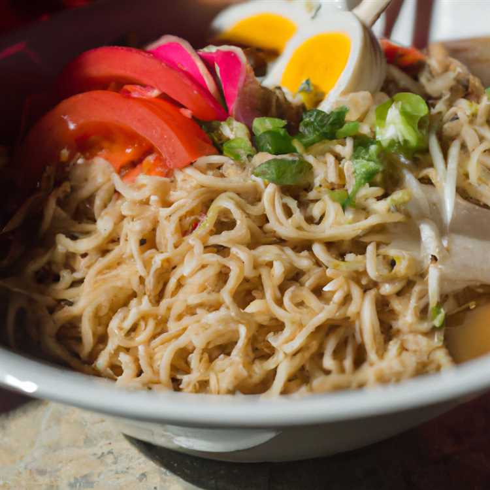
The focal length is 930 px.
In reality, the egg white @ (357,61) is 3.9 centimeters wide.
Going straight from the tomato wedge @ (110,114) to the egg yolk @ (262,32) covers 9.8 centimeters.
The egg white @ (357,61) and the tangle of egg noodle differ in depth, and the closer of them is the tangle of egg noodle.
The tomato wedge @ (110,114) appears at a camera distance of 31.7 centimeters.
